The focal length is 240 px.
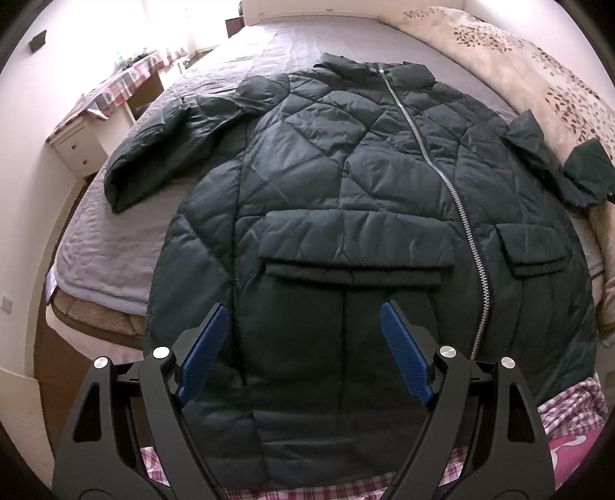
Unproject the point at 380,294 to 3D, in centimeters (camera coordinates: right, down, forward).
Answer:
(5.0, 3.2, 14.8)

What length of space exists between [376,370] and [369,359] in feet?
0.034

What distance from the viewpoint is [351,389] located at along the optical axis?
0.429ft

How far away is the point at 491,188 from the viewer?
0.193 m

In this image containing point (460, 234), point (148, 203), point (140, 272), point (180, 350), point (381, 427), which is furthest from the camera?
point (148, 203)

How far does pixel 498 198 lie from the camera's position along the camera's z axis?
185 millimetres

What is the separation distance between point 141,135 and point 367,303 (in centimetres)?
34.2

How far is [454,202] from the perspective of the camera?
18.5 cm

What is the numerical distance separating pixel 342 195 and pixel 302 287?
82mm

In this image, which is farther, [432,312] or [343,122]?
[343,122]

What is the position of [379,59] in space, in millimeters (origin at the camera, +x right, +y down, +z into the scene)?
(216, -547, 497)

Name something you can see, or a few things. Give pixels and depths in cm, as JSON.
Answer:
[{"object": "dark green quilted jacket", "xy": [346, 200], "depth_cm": 18.0}]

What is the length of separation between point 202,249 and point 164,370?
0.392ft

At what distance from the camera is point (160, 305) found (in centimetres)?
14.3

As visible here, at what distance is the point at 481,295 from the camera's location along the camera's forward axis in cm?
14.2

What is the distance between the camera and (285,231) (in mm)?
162

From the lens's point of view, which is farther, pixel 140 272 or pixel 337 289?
pixel 140 272

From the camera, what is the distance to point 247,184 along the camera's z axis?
19.7 cm
